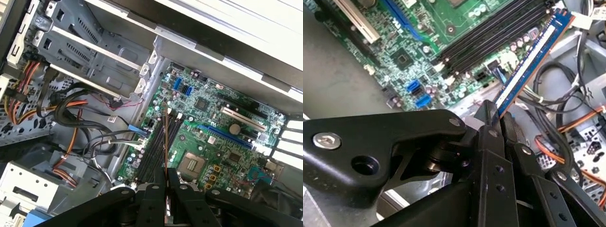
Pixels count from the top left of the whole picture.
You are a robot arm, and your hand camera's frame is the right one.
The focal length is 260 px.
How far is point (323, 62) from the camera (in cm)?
27.5
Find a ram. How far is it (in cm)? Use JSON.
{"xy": [533, 60], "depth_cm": 15.2}
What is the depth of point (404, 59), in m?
0.32
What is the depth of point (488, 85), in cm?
35.3
